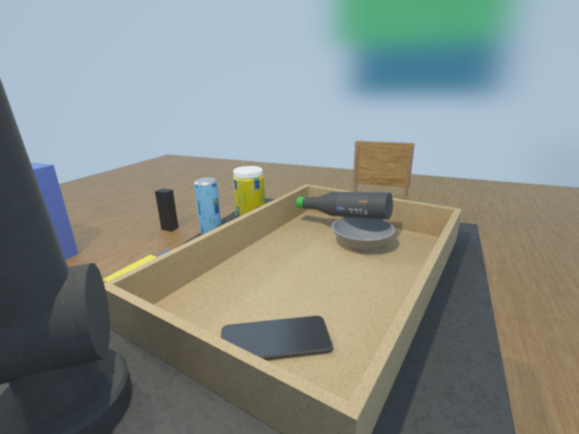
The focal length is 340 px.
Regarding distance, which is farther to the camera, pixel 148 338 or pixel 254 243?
pixel 254 243

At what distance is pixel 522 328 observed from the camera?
185.8cm

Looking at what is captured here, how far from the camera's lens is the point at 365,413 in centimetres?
31.8

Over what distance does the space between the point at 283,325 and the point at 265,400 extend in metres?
0.149

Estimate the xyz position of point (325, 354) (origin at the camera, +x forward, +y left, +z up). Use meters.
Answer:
(0.461, -0.048, -0.186)

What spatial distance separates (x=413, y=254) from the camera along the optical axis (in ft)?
2.359

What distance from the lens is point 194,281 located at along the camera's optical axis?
0.637 meters

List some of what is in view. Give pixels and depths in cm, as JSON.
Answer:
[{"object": "phone", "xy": [280, 337], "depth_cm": 48.2}, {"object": "bowl", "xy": [363, 231], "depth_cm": 80.7}, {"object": "jar", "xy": [248, 189], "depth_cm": 87.9}, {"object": "can", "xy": [207, 204], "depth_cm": 79.8}]

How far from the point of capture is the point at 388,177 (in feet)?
8.350

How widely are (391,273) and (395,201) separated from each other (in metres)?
0.235

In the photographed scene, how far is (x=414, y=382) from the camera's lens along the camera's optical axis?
42.1cm

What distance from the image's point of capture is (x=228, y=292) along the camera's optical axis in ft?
1.976

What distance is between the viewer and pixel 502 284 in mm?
2256

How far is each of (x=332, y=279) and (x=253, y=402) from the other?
29.9 cm

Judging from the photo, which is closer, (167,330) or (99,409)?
(99,409)

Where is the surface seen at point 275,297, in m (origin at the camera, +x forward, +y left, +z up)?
(0.585, 0.024, -0.138)

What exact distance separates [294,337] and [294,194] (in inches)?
18.59

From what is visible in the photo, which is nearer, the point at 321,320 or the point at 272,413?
the point at 272,413
